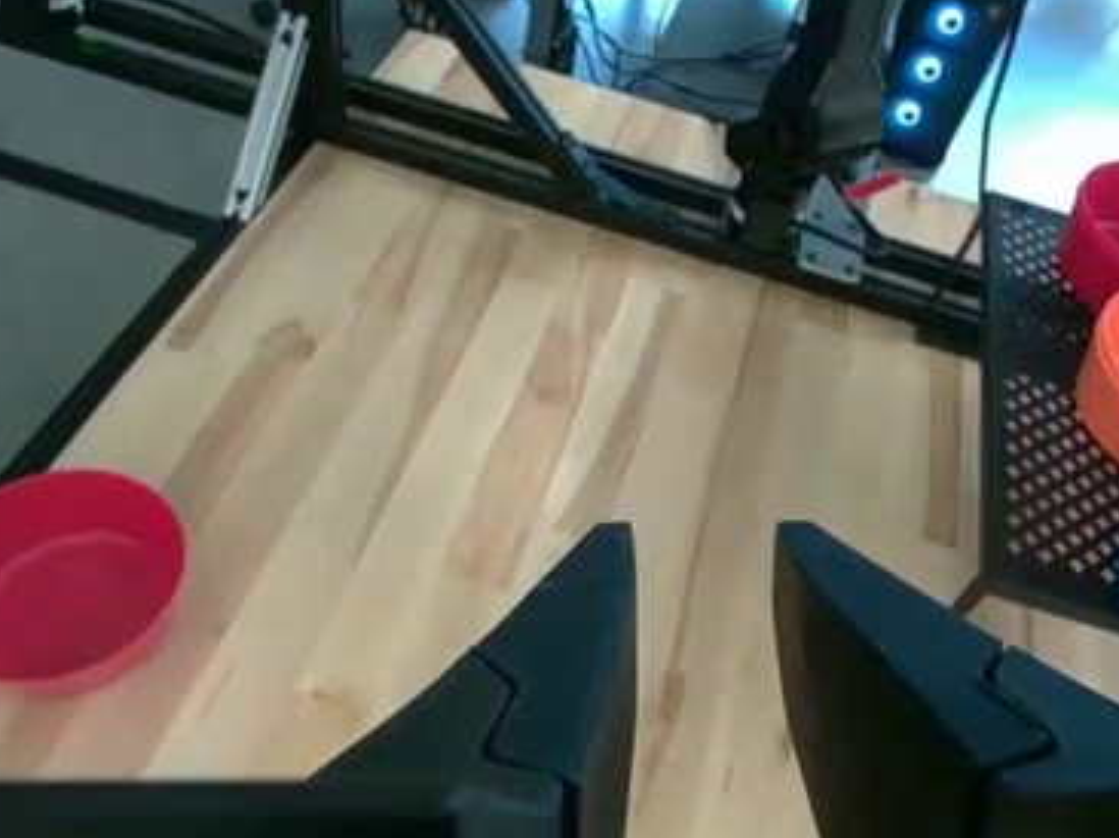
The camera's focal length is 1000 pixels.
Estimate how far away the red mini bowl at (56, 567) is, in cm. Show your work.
Real size ~ 10.8 cm
Edges: (20, 685), (79, 473)
Size in the image = sqrt((79 - 20)**2 + (685 - 473)**2) = 220 px
Depth = focal length * real size / size in the image = 1000 * 10.8 / 220 = 49.1 cm
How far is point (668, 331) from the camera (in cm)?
72.8
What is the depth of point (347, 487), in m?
0.597
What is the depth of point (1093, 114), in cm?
284.4
